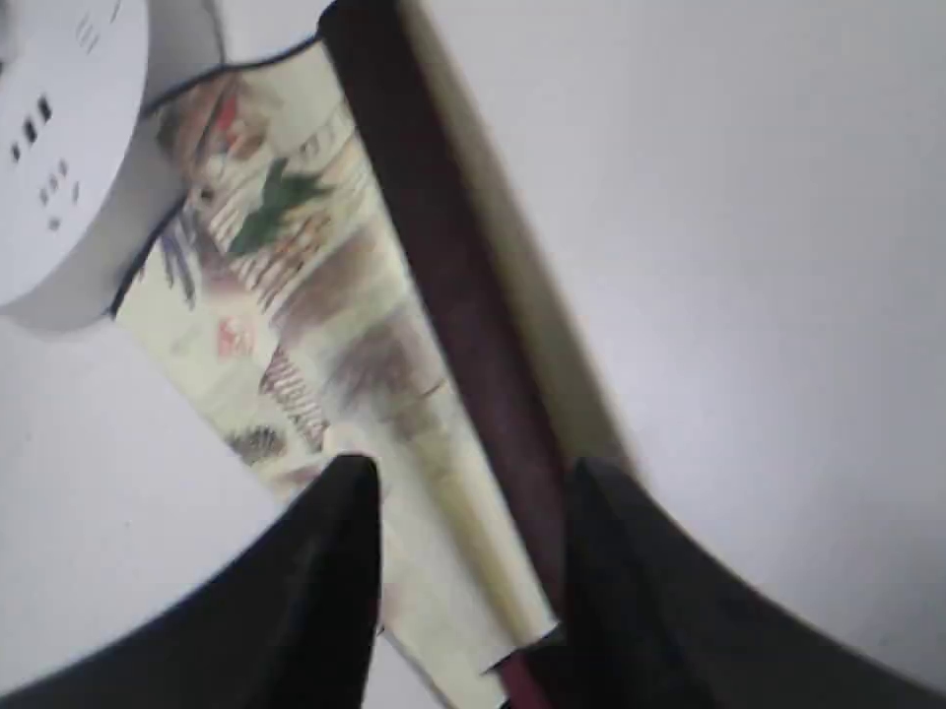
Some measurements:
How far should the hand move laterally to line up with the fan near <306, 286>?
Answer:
4.5 centimetres to the left, approximately.
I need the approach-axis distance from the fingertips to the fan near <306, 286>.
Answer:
13.7 centimetres ahead.
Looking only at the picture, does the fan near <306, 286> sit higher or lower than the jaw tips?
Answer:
In the picture, the fan near <306, 286> appears higher than the jaw tips.
